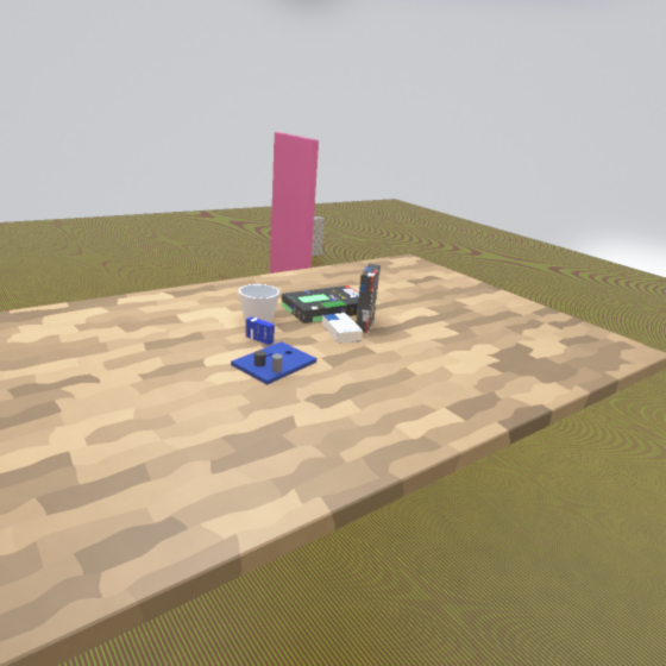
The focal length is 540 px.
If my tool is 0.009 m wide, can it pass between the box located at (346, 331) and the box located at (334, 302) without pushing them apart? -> Yes
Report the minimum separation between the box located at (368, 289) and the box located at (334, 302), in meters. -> 0.012 m
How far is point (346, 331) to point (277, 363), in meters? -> 0.182 m
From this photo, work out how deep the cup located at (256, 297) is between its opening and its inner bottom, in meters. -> 0.054 m
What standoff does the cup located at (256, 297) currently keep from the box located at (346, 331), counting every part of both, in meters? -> 0.089 m
